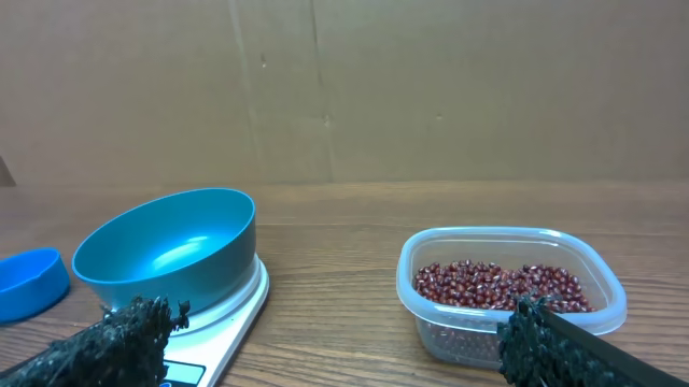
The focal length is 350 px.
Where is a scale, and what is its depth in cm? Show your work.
Position in the image: (201, 348)
Endpoints: (198, 314), (241, 342)
Apparent span = √((241 − 198)² + (342 − 314)²) = 51 px
Real span ≈ 4.7 cm
Distance = focal length × real span / apparent span = 350 × 4.7 / 51 = 32.3 cm
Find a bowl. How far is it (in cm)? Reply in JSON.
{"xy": [173, 251], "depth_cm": 40.8}
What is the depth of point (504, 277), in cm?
30.6
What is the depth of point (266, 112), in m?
0.632
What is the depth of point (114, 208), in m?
0.661
